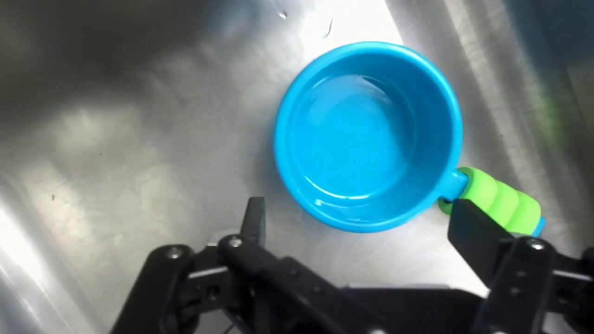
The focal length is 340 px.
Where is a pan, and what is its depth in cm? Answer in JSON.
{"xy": [359, 135], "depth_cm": 24.4}
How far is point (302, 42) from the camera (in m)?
0.233
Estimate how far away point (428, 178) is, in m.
0.222
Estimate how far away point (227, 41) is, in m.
0.227
